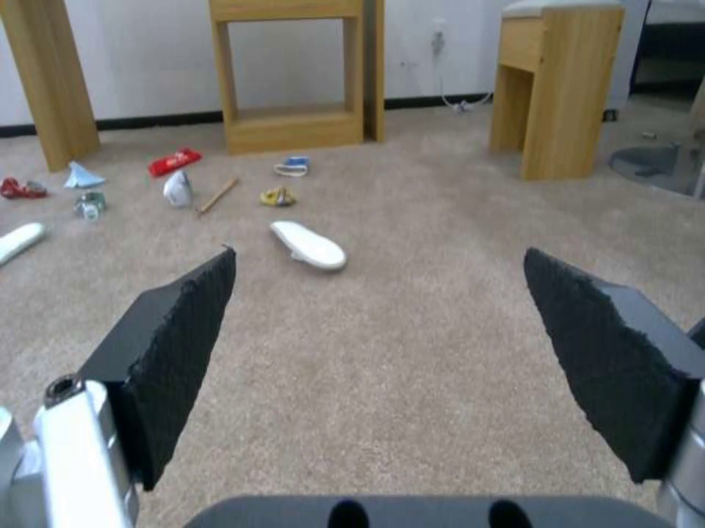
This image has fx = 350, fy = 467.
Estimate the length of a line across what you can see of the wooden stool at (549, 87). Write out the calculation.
Actual size ≈ 39.6 cm
Opposite edges: (495, 82), (606, 93)
Apparent size = √((606 - 495)² + (93 - 82)²) = 112 px
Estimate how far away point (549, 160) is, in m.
1.144
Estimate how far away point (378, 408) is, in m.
0.499
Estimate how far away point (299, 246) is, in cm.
78.9
